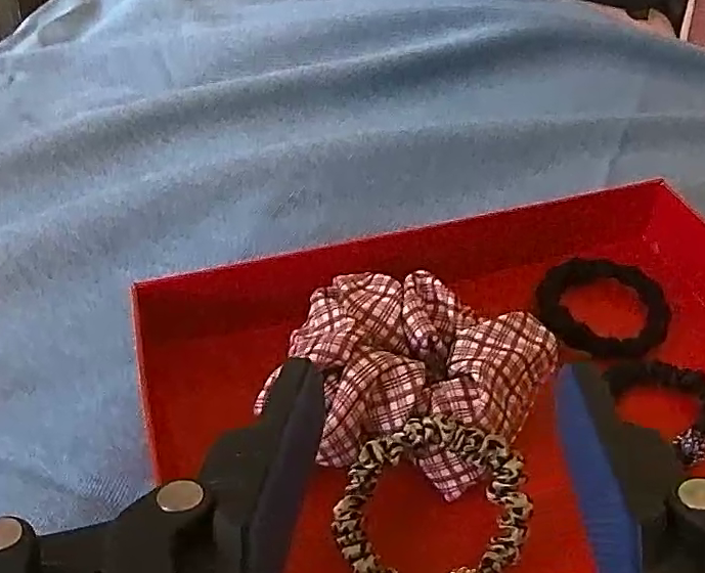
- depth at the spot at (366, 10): 41.2cm
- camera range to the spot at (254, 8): 47.3cm
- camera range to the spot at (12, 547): 7.3cm
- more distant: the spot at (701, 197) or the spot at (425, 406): the spot at (701, 197)
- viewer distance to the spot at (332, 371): 19.4cm
